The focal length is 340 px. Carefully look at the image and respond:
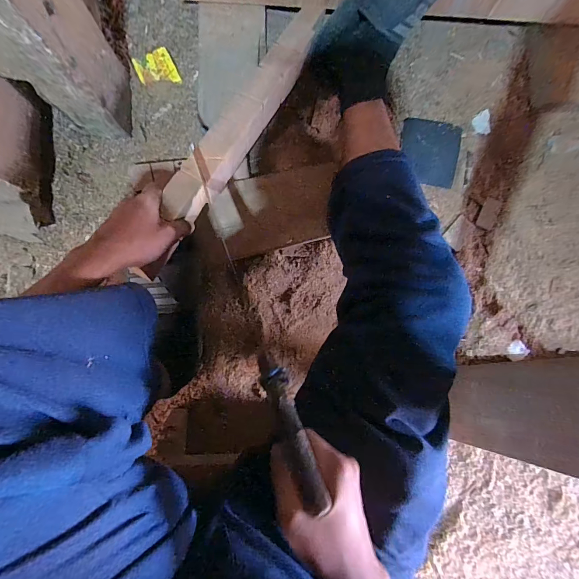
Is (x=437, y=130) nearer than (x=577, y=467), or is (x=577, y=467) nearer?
(x=577, y=467)

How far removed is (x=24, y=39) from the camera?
350 millimetres

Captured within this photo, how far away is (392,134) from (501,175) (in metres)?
0.28

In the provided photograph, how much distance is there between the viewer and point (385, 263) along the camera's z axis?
1.331 feet

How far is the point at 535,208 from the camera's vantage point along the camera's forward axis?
634mm

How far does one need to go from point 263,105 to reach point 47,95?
279mm

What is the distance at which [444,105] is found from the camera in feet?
2.00

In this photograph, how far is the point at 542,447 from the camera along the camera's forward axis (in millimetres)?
358

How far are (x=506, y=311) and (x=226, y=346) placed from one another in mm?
514

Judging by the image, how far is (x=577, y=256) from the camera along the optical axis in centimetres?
64.0

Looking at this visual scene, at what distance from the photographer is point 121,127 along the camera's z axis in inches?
21.21

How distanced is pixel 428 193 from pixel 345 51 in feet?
0.91

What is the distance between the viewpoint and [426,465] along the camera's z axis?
0.34 m

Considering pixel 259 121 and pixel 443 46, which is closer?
pixel 259 121

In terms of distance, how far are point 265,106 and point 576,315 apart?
675 millimetres

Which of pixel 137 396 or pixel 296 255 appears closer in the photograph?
pixel 137 396

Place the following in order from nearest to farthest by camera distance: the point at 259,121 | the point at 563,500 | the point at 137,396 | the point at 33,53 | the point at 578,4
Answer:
the point at 137,396 < the point at 33,53 < the point at 259,121 < the point at 578,4 < the point at 563,500

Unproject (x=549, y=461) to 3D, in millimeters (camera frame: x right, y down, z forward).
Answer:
(265, 175, 349)

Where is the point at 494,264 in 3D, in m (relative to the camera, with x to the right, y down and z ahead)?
(0.380, -0.046, 0.634)

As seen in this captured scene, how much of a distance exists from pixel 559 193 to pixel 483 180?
0.440 feet

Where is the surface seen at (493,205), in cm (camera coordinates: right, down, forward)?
(37.7, -15.5, 63.4)

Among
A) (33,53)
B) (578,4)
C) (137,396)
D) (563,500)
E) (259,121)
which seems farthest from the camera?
(563,500)

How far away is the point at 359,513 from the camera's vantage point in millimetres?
284
